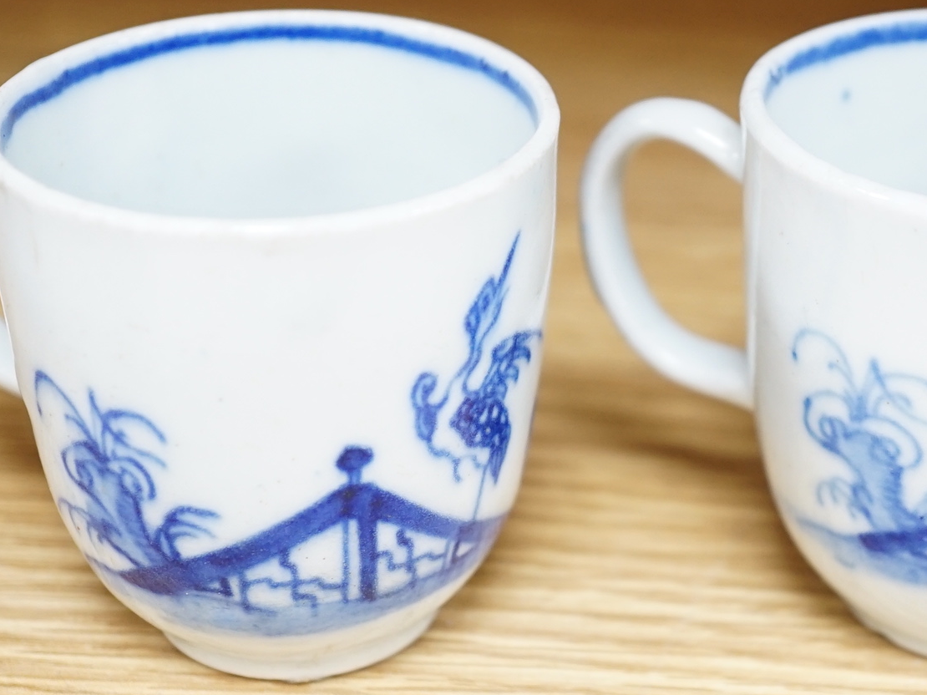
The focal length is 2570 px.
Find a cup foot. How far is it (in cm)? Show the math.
Pixel: (302, 653)
Edge pixels: (180, 653), (430, 626)
Size in the image = sqrt((430 - 180)^2 + (653 - 626)^2) = 251 px
True size: about 2.9 cm
Distance = focal length * true size / size in the image = 2570 * 2.9 / 251 = 29.7 cm
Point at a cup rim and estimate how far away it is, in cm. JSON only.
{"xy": [271, 20], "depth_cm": 30.5}
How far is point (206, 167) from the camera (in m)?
0.31
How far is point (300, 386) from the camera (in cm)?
26.3
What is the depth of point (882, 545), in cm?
28.6
